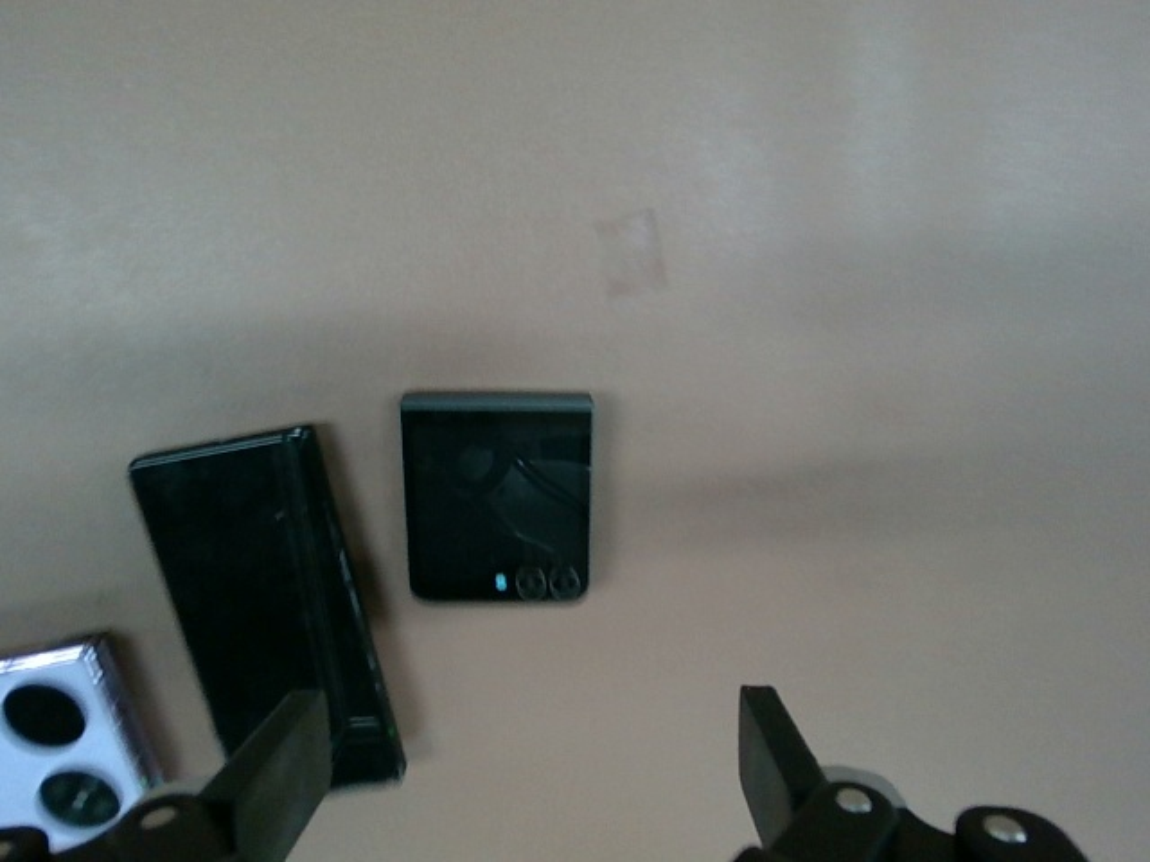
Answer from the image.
Q1. How wide do my fingers need to spread to hold the squarish black phone at (498, 498) in cm? Number only.
A1. 7.1

Q2. Need depth of the lavender-white phone at (63, 737) from the camera. Give it in cm. Number only.
A2. 28.1

Q3. Looking at this photo, what's the depth of the long black phone at (261, 602) in cm? Number only.
A3. 27.4

Q4. What is the depth value of the squarish black phone at (498, 498) in cm? Number only.
A4. 26.8

